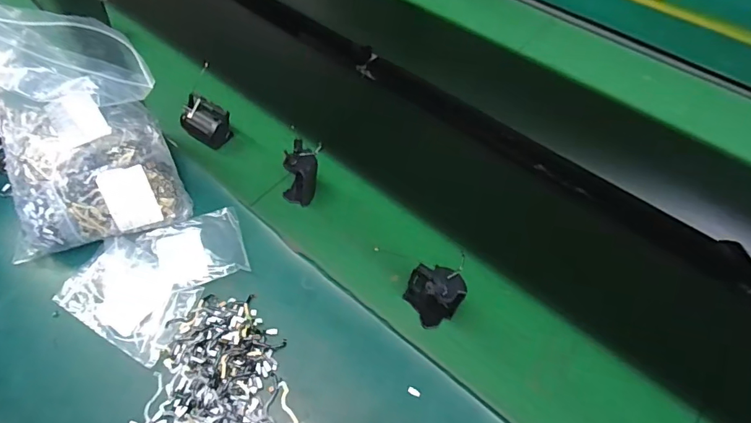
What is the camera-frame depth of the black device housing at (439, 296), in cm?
47.6
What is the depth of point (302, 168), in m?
0.545
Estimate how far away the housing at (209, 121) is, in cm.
62.9
